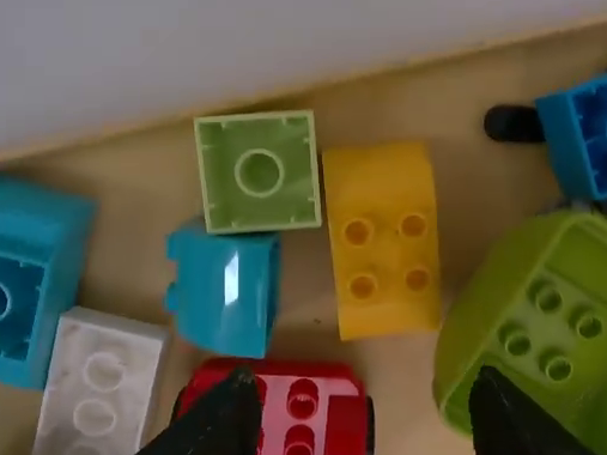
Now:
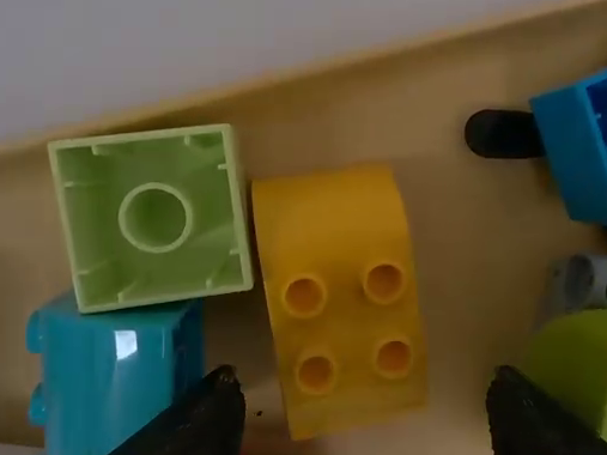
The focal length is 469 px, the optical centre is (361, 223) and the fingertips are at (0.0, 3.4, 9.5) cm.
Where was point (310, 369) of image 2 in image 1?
[358, 285]
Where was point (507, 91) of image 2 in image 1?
[521, 90]
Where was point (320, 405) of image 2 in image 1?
[363, 312]
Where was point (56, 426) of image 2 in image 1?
[184, 313]
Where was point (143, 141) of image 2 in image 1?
[254, 120]
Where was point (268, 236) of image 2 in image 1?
[334, 190]
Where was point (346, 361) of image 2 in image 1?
[383, 281]
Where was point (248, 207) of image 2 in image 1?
[319, 169]
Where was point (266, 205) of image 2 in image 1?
[333, 169]
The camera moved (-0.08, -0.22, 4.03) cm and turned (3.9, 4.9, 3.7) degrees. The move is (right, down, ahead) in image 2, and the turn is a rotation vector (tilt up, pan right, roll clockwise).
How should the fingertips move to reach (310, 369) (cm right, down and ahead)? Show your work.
Match in image 1: (358, 285)
Lens distortion: small
With the camera's turn undone = (358, 285) rotated by (-3.9, -4.9, -3.7) degrees = (323, 320)
Disparity in y = 320 - 369 = -49 px
Pixels from centre = 320 - 223 = 97 px
Depth = (focal length * move down - pixels from centre * move ahead) / disparity = (469 * (-0.22) - 97 * 4.03) / (-49) = (-103.18 - 390.91) / (-49) = -494.09 / (-49) = 10.1 cm
Right of the camera = (x - centre x) * depth / focal length = (310 - 361) * 10.1 / 469 = -1.1 cm
Down from the camera = (y - centre y) * depth / focal length = (369 - 223) * 10.1 / 469 = 3.1 cm
From the fingertips = (right, down, depth) - fingertips = (-1.1, 3.1, 10.1) - (0.0, 3.4, 9.5) = (-1.1, -0.3, 0.6) cm
If I closed now, would that point be between the fingertips? maybe
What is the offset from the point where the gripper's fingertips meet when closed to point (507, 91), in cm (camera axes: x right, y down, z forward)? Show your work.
Match in image 1: (521, 90)
Lens distortion: small
With the camera's turn undone = (521, 90) rotated by (-3.9, -4.9, -3.7) degrees = (468, 118)
Disparity in x = 468 - 507 = -39 px
Pixels from centre = 468 - 361 = 107 px
Depth = (focal length * move right - pixels from centre * move ahead) / disparity = (469 * (-0.08) - 107 * 4.03) / (-39) = (-37.52 - 431.21) / (-39) = -468.73 / (-39) = 12.0 cm
Right of the camera = (x - centre x) * depth / focal length = (507 - 361) * 12.0 / 469 = 3.7 cm
Down from the camera = (y - centre y) * depth / focal length = (91 - 223) * 12.0 / 469 = -3.4 cm
From the fingertips = (right, down, depth) - fingertips = (3.7, -3.4, 12.0) - (0.0, 3.4, 9.5) = (3.7, -6.8, 2.5) cm
If I closed now, would that point be between the fingertips? no
